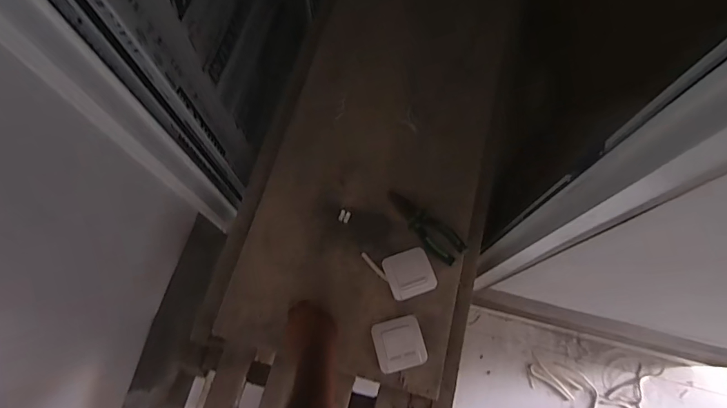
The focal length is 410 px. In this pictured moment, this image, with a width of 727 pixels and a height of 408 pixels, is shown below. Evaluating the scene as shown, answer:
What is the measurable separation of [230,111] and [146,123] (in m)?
0.232

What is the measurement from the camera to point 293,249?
0.735 meters

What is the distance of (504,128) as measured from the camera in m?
0.956

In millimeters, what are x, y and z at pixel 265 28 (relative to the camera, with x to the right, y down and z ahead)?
(-216, -385, 906)

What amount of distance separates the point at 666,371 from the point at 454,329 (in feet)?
3.256

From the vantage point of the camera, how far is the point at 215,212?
94.8cm

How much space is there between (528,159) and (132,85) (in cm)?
79.6

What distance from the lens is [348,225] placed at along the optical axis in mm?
767

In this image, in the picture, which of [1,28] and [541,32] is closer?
[1,28]

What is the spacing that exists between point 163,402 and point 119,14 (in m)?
0.853

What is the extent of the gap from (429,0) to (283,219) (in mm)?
614

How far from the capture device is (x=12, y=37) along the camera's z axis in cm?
42.8

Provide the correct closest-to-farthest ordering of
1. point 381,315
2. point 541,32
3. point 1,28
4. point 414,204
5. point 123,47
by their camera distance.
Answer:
point 1,28 < point 123,47 < point 381,315 < point 414,204 < point 541,32

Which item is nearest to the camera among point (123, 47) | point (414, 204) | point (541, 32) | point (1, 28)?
point (1, 28)

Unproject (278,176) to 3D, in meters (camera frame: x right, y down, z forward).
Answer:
(-0.162, -0.053, 0.784)

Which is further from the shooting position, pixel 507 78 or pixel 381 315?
pixel 507 78

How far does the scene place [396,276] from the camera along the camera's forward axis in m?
0.711

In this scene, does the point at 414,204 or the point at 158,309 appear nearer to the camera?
the point at 414,204

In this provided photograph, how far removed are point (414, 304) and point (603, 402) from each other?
3.025 feet

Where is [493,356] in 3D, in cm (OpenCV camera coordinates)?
(40.1, 47.1, 127.4)

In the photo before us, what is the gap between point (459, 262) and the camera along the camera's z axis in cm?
72.3

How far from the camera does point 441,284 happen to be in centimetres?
71.2

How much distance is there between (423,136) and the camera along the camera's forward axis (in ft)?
2.697
